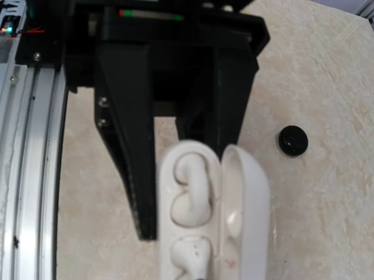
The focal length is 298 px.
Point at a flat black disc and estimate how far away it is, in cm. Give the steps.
Location: (292, 141)
Opposite edges: (281, 129), (303, 152)
Size in pixels = sqrt((303 - 281)^2 + (152 - 129)^2) = 32 px
Physical size ≈ 4.9 cm
Depth = focal length * physical size / size in pixels = 298 * 4.9 / 32 = 45.6 cm
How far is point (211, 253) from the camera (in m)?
0.103
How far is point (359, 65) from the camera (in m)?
0.599
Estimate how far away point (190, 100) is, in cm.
15.3
